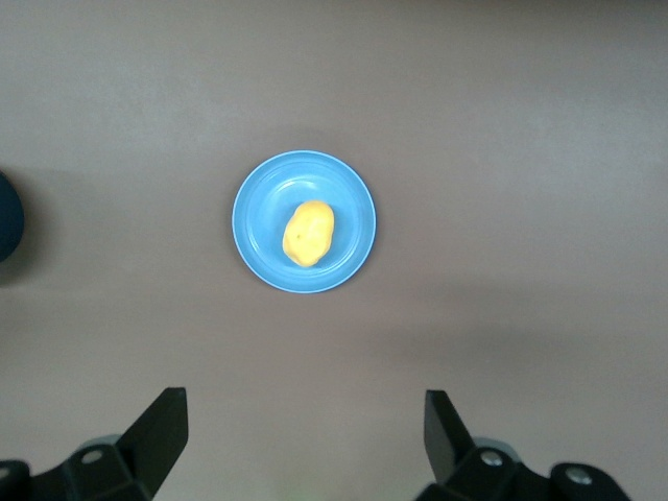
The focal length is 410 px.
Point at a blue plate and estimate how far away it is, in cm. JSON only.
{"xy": [293, 177], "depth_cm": 56.7}
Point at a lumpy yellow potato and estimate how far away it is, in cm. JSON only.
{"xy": [309, 230], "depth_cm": 53.5}
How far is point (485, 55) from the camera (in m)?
0.553
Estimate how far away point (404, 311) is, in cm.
61.4
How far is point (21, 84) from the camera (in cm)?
54.3
